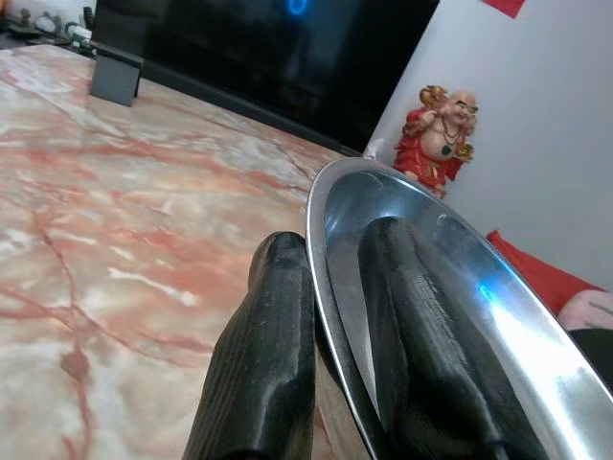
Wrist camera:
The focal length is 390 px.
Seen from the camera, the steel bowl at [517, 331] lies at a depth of 203 millimetres.
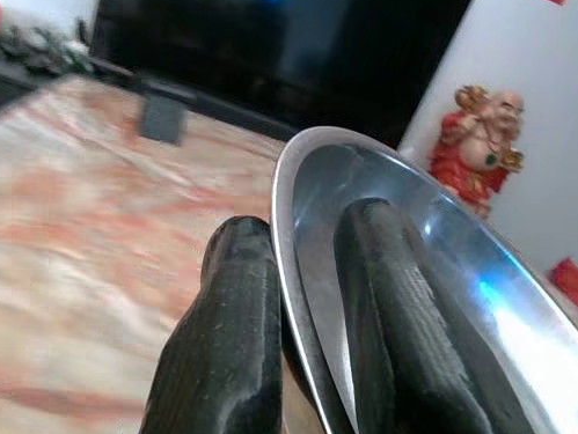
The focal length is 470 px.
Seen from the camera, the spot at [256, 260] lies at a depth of 79 millimetres.
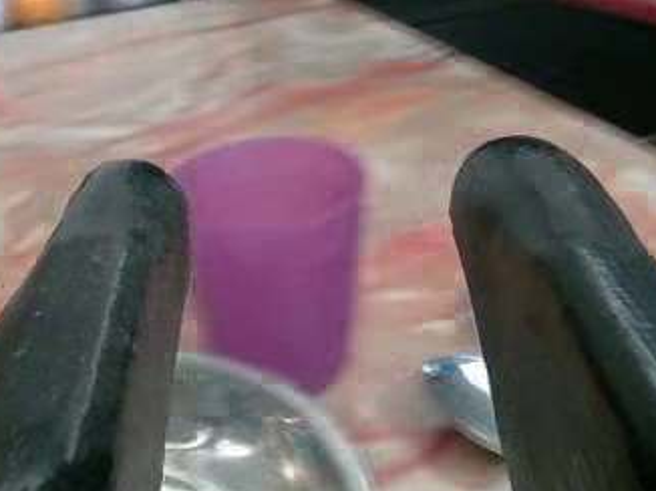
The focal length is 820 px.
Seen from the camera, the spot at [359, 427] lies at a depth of 297 millimetres.
